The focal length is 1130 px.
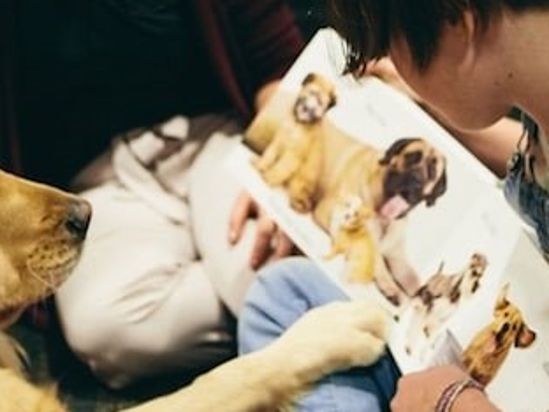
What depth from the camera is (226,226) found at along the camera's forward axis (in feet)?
6.31

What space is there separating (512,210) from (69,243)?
56 centimetres

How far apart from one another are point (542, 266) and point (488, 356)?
0.41ft

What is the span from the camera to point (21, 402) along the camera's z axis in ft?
4.42

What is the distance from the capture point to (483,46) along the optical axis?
3.40 feet

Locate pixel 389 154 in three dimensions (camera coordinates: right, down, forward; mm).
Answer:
(165, -75, 1643)

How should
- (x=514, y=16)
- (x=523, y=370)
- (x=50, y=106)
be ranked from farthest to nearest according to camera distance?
(x=50, y=106) → (x=523, y=370) → (x=514, y=16)

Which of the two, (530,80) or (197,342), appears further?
(197,342)

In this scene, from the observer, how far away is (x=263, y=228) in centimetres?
182

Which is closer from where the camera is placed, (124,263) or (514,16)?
(514,16)

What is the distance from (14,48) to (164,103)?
29cm

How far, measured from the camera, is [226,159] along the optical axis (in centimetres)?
192

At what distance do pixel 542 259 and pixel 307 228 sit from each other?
1.46 ft

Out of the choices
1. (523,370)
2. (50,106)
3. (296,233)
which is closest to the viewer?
(523,370)

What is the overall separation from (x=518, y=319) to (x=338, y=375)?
0.97ft

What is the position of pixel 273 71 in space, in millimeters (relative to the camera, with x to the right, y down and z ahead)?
(-2, -242, 2032)

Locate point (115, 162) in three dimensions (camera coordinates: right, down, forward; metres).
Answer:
(-0.29, -0.08, 2.05)

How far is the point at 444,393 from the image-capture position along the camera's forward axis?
1293 millimetres

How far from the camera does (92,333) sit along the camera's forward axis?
1.84 meters

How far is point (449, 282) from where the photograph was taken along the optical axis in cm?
148

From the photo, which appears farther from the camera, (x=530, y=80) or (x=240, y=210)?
(x=240, y=210)

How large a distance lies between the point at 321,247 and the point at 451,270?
25cm

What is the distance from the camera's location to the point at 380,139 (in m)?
1.66
